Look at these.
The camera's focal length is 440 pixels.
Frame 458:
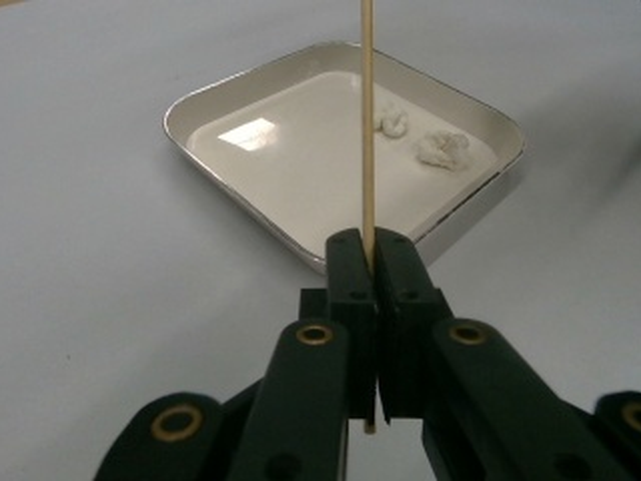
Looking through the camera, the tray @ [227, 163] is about 226 mm away.
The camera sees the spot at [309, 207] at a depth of 208 mm.
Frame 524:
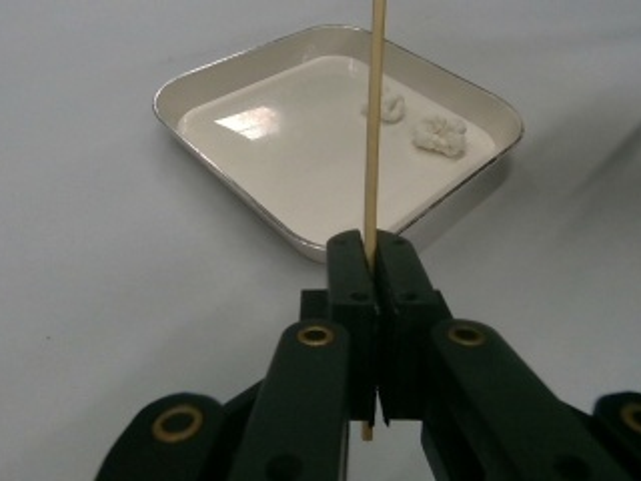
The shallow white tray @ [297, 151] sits 223 mm from the camera.
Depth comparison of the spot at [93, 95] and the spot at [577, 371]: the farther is the spot at [93, 95].
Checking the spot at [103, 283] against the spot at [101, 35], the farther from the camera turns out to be the spot at [101, 35].
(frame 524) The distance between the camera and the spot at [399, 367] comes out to 76 mm.
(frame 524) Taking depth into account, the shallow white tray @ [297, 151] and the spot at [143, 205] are 79 mm apart.
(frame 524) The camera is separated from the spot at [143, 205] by 196 mm.
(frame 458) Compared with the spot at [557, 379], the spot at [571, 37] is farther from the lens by 198 mm.
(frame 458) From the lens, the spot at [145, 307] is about 170 mm away.
